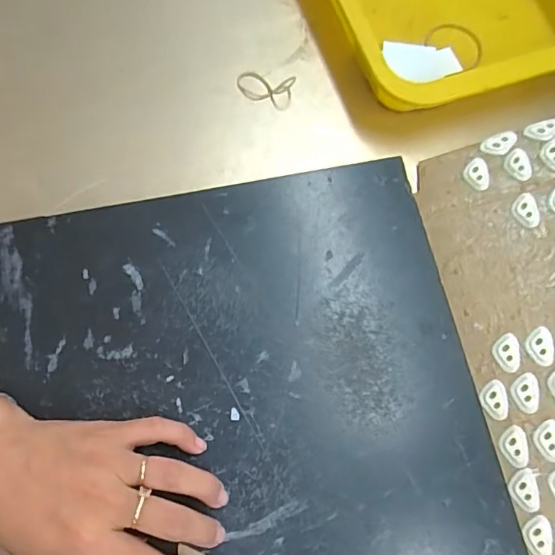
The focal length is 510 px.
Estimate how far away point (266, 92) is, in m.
0.398
